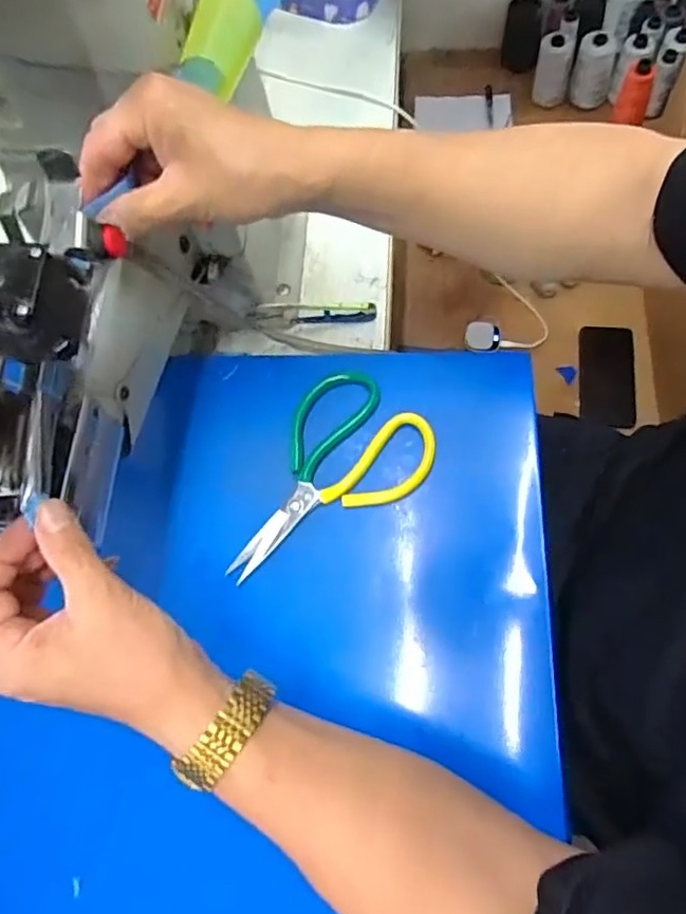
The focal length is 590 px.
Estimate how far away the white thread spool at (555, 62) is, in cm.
109.2
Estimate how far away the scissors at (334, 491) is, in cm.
48.2
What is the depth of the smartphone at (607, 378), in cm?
94.1
